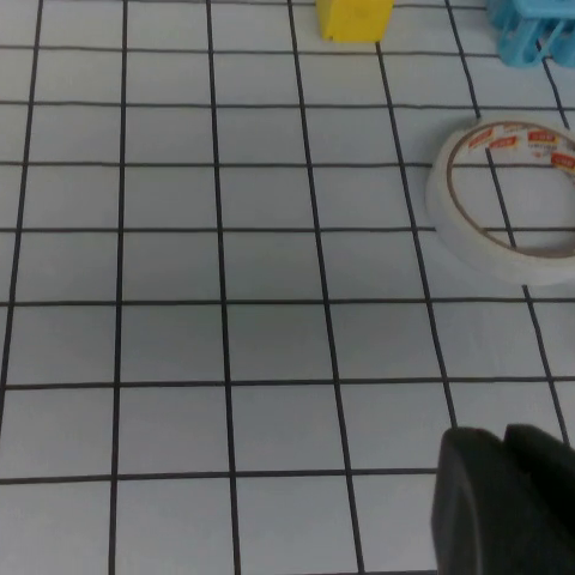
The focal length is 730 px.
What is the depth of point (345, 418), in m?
0.321
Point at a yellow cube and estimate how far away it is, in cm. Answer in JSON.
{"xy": [349, 20], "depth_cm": 42.3}
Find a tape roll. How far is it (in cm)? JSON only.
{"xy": [516, 137], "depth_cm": 39.8}
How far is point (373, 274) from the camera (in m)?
0.358
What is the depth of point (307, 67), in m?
0.426
